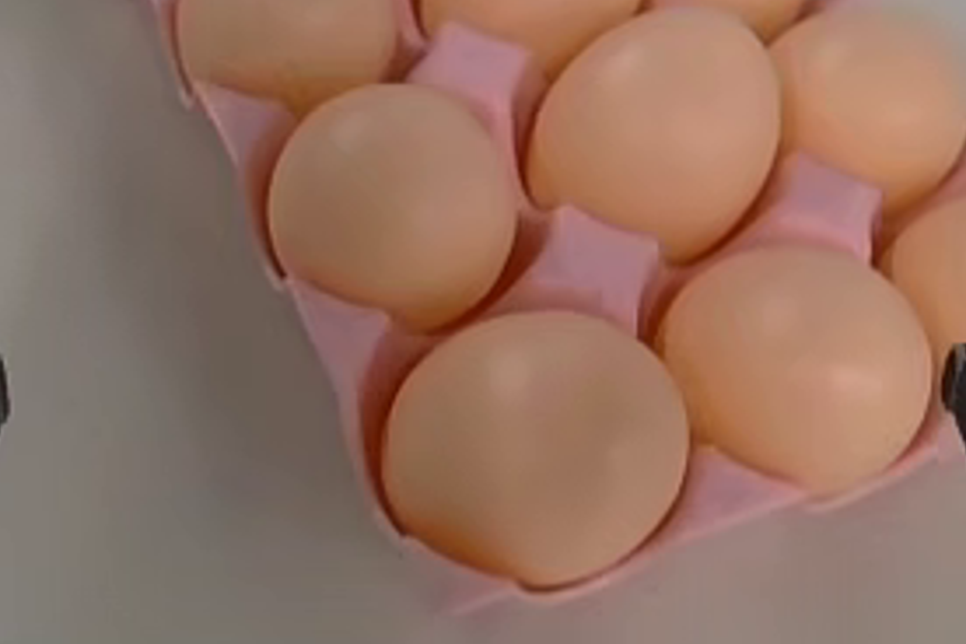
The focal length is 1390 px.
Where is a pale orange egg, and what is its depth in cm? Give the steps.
Pixel: (540, 428)
Opposite edges: (398, 397), (677, 490)
Span in pixels = √((677 − 398)² + (490 − 397)²) = 294 px
True span ≈ 4.0 cm
Depth = focal length × true span / span in pixels = 1390 × 4.0 / 294 = 18.9 cm
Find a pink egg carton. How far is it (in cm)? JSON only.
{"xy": [579, 260], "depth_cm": 21.5}
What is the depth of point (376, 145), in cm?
21.1
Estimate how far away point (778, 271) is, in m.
0.211
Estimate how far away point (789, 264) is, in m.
0.213
